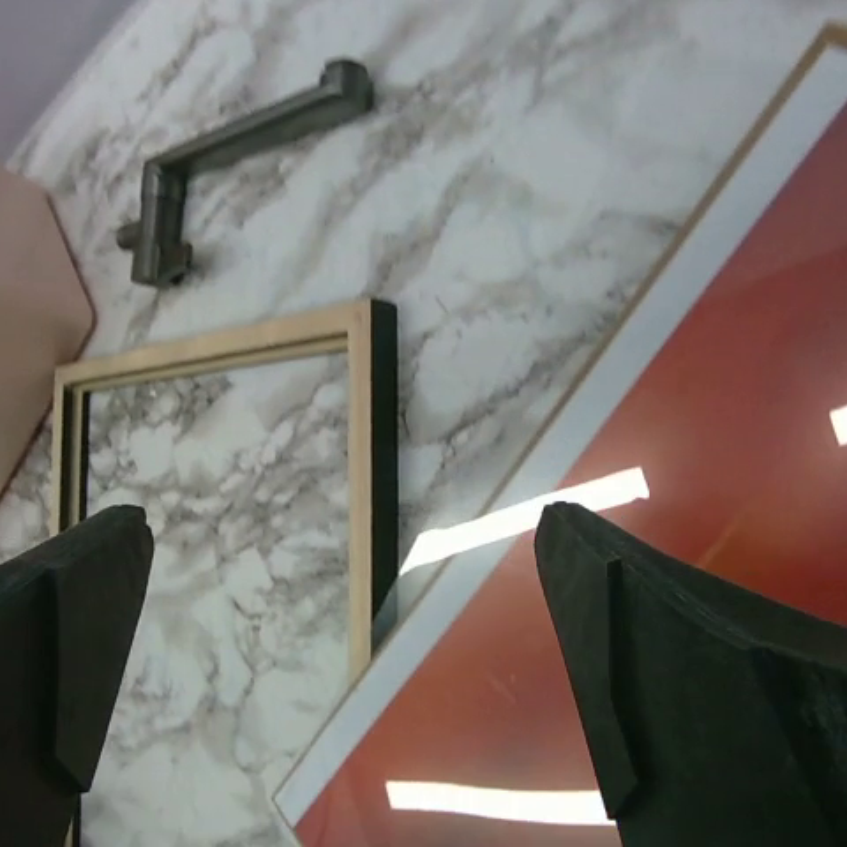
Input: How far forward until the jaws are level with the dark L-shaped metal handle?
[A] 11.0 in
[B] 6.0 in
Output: [A]
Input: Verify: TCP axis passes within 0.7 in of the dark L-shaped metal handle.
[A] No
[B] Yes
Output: [A]
